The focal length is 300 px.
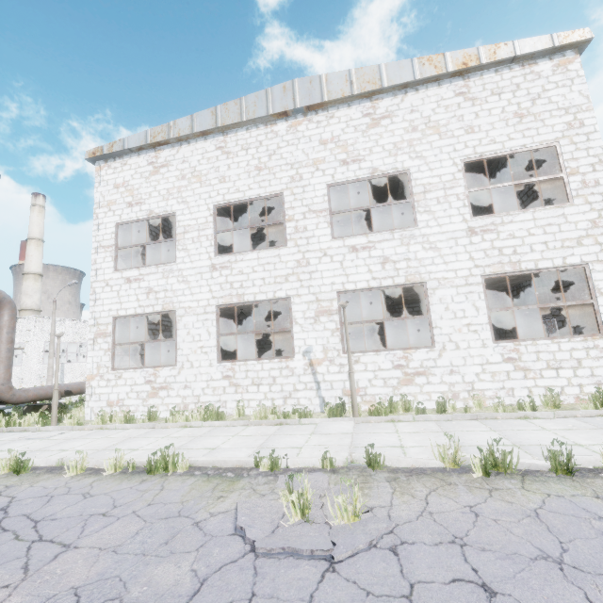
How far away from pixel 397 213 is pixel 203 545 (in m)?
19.8

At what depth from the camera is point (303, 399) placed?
998cm

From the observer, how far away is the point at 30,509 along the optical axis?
14.4 feet

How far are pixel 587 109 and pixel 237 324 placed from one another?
19136mm

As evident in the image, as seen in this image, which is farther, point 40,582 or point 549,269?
point 549,269

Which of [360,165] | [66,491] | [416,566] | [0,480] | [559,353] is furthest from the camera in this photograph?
[360,165]

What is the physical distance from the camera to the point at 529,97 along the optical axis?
9.88 m

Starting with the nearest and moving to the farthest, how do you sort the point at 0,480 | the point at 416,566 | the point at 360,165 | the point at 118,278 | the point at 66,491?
the point at 416,566
the point at 66,491
the point at 0,480
the point at 360,165
the point at 118,278

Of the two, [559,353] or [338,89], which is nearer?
[559,353]

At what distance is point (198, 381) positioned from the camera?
1088cm

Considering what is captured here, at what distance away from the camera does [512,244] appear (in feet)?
30.7

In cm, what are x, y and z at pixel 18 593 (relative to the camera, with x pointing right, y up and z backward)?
(-257, -265, -274)

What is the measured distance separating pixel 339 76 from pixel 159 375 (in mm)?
12927

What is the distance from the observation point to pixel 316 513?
3.70m

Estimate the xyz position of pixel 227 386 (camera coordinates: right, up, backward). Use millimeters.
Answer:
(-2605, -3003, -10617)

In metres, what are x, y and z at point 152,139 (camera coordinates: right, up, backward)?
(-6.23, 6.74, -12.58)

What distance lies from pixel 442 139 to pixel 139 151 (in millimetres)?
12127

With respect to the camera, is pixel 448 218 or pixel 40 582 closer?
pixel 40 582

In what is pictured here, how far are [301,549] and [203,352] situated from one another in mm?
8860

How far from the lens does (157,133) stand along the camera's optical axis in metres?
12.6

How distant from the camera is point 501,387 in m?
8.84

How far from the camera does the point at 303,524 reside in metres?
3.50

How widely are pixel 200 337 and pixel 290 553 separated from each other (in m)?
8.96
